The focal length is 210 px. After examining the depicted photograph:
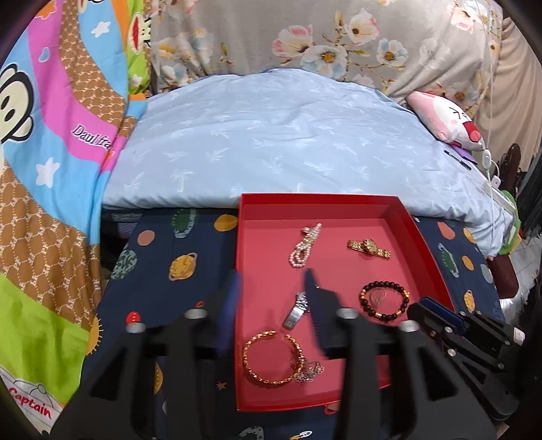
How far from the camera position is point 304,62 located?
0.751 m

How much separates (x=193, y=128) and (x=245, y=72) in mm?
625

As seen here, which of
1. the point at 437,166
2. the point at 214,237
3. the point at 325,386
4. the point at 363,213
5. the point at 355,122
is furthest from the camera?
the point at 355,122

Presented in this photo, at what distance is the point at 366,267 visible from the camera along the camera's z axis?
0.250 meters

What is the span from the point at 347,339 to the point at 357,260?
0.210 metres

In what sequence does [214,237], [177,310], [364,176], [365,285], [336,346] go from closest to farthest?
[336,346]
[177,310]
[365,285]
[214,237]
[364,176]

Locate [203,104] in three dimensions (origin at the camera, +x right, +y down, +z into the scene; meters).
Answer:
(-0.206, -0.353, 0.545)

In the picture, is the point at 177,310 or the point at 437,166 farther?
the point at 437,166

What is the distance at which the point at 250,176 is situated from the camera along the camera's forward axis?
1.013ft

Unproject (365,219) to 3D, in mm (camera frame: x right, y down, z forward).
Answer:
(149, -1, 306)

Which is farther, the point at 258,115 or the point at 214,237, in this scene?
the point at 258,115

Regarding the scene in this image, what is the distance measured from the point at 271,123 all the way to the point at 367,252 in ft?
1.169

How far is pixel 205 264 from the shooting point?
244 mm

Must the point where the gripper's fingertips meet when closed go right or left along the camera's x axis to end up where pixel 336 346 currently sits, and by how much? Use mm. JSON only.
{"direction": "right", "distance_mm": 25}

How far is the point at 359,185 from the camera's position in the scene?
12.45 inches

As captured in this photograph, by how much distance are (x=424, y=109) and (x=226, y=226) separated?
99.7 cm

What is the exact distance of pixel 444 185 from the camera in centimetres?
36.2

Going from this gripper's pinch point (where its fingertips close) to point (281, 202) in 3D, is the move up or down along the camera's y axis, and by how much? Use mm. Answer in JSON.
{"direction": "up", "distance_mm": 57}

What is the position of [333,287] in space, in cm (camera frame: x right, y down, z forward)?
(7.5, 8.0, 23.1)

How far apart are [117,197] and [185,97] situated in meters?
0.515

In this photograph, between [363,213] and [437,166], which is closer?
[363,213]

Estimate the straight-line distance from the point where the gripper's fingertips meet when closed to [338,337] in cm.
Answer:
6.8

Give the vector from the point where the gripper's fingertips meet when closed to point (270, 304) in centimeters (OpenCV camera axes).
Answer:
(-0.1, 5.7, 8.3)

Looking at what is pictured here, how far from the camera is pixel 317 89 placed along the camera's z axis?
726 mm

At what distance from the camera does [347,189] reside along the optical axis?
1.000ft

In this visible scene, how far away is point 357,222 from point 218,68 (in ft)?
3.059

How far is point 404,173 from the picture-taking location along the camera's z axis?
1.206 ft
